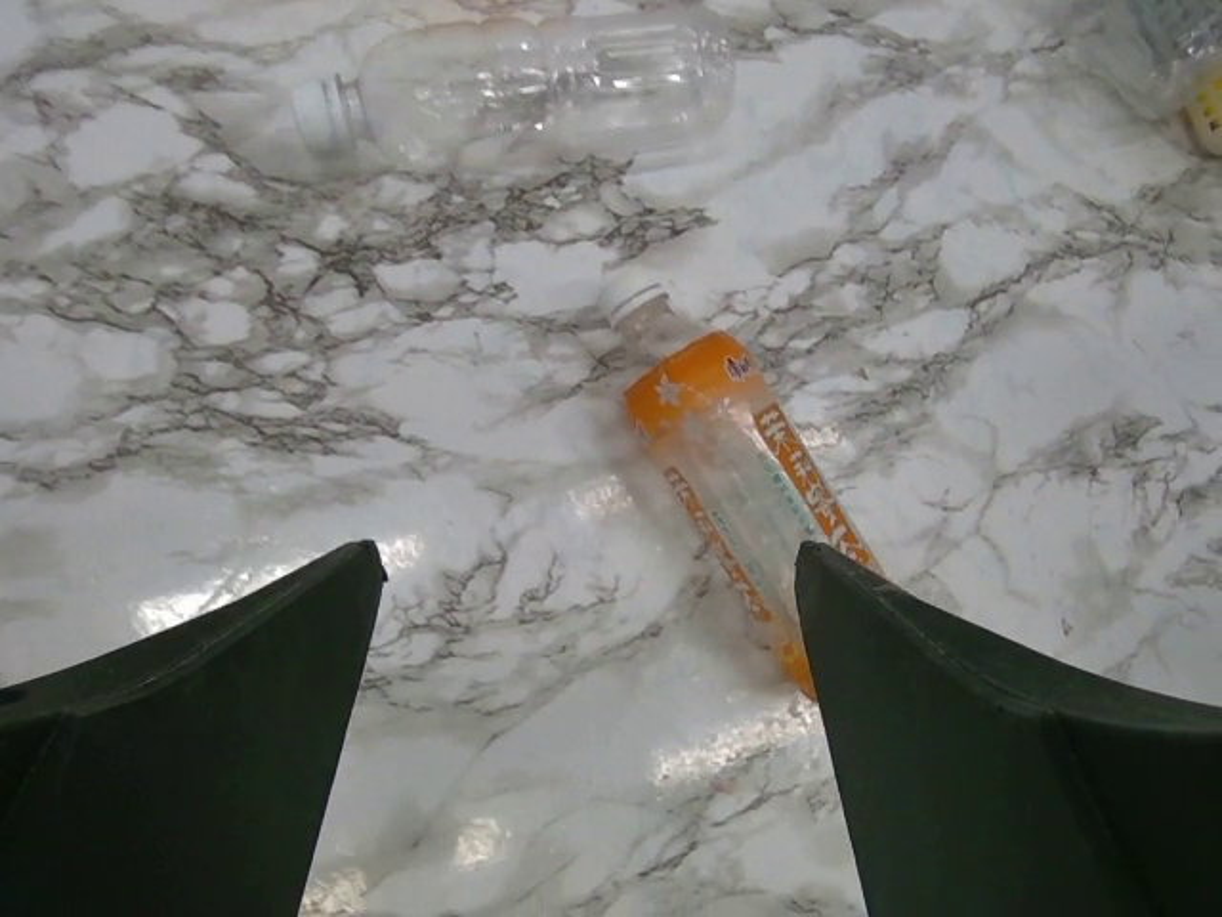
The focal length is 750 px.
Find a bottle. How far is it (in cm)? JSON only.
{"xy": [711, 421], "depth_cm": 32.6}
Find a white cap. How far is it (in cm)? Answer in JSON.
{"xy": [319, 106], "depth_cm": 33.0}
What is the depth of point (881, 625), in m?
0.103
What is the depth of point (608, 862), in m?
0.337
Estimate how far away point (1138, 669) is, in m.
0.423
